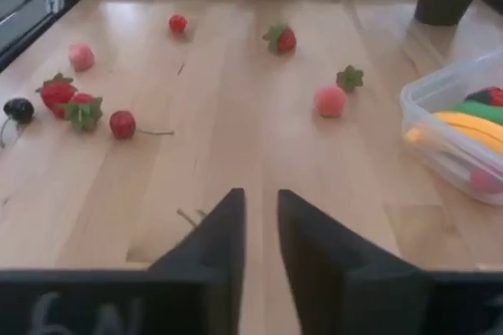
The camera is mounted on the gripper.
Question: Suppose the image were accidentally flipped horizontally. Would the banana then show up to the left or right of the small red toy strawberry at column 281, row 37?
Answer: left

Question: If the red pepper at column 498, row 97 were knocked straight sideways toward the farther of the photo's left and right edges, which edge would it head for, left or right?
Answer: left

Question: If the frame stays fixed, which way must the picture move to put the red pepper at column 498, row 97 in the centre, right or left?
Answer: left

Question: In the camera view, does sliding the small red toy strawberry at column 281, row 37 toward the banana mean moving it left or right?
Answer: right

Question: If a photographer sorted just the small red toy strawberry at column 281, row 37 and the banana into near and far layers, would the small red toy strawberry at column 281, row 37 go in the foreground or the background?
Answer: the background

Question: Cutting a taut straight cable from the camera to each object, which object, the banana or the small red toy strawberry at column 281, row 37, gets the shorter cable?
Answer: the banana

